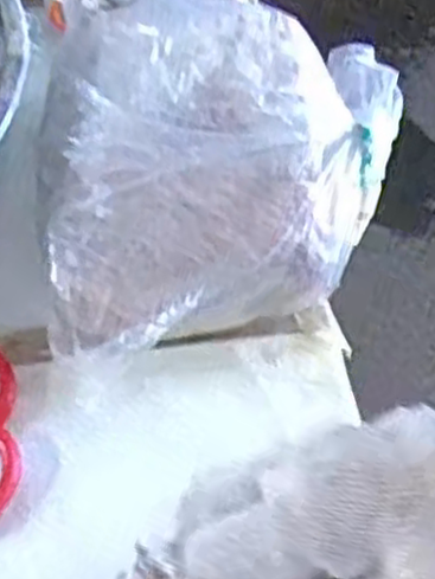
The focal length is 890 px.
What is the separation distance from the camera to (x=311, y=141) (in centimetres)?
38.7

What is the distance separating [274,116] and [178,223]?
2.51 inches

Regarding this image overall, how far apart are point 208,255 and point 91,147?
0.07 m

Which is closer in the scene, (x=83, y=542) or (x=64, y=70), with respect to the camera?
(x=83, y=542)

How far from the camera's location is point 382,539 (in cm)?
26.1

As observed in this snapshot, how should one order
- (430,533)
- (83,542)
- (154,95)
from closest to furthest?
(430,533), (83,542), (154,95)

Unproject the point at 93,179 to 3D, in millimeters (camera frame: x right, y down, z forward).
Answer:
(-51, -44, 376)

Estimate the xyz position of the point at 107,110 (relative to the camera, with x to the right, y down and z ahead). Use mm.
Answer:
(-46, -74, 386)

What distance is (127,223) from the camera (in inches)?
14.48

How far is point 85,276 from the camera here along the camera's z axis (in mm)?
361

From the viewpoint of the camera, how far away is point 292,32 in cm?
41.4

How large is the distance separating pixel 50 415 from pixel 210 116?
144mm

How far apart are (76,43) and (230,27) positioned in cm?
7.0

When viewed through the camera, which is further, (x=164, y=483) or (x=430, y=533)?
(x=164, y=483)

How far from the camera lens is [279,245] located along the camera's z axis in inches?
14.33

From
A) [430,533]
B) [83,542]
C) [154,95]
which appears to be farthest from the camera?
[154,95]

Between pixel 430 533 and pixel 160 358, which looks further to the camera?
pixel 160 358

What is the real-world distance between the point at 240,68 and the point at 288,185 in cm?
6.2

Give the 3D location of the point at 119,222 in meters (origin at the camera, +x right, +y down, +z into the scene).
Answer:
(-0.040, -0.027, 0.368)

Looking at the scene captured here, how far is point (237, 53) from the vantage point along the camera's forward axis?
1.326ft

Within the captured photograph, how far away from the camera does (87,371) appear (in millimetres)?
391

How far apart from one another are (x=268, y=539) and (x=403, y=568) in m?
0.04

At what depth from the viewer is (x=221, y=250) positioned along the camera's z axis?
0.36 m
